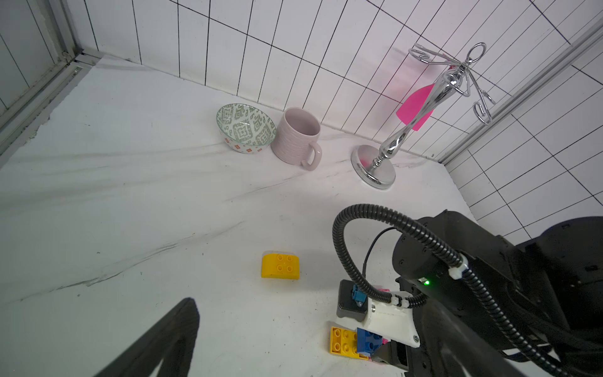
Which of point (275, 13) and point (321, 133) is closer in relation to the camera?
point (275, 13)

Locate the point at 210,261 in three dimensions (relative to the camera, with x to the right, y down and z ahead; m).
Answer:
(-0.150, 0.099, 0.311)

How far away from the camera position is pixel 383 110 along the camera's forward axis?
67.5 centimetres

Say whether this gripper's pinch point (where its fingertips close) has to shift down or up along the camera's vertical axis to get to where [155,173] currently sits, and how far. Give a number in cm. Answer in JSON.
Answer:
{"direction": "up", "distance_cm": 7.4}

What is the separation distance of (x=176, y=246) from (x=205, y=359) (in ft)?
0.459

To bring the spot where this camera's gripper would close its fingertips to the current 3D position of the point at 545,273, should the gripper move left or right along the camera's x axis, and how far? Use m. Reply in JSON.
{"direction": "right", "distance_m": 0.175}

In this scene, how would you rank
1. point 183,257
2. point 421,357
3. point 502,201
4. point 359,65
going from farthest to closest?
point 502,201
point 359,65
point 183,257
point 421,357

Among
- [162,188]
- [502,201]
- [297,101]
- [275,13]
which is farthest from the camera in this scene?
[502,201]

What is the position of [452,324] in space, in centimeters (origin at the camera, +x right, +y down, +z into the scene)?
(5.1, 4.6, 7.7)

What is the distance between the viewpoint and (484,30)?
539 millimetres

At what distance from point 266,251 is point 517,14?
2.586 ft

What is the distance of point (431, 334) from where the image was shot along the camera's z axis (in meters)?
0.085

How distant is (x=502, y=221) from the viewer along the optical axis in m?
0.710

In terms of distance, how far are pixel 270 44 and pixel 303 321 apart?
1.780 feet

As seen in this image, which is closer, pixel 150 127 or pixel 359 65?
pixel 150 127

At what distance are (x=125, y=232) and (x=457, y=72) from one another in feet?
2.109

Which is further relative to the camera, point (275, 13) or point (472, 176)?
point (472, 176)

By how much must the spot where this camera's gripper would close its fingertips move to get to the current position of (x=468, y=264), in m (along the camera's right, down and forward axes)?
(0.106, -0.003, 0.049)

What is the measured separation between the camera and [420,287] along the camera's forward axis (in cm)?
17.2

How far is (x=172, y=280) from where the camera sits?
27.9cm

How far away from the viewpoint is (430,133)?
0.780m

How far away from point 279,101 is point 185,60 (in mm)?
233

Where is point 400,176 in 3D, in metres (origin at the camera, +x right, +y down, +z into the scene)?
(0.287, -0.041, 0.688)

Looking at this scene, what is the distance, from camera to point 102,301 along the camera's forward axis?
240mm

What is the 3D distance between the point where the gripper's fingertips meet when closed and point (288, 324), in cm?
25.8

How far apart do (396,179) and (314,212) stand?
0.345 meters

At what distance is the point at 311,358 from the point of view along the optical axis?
0.988 feet
